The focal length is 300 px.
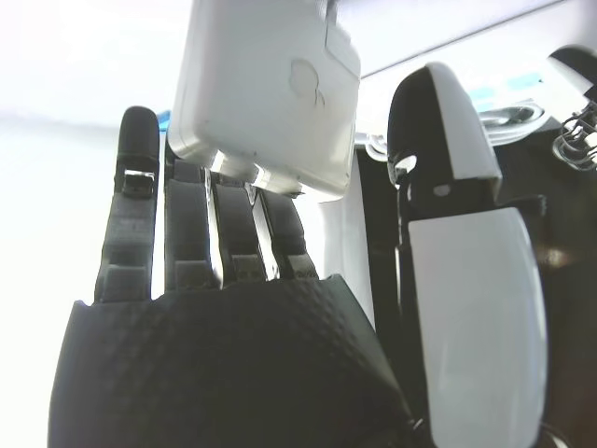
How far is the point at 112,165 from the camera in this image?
0.964 ft

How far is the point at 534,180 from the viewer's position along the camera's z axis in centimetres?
54.4

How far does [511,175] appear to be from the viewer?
0.56 metres
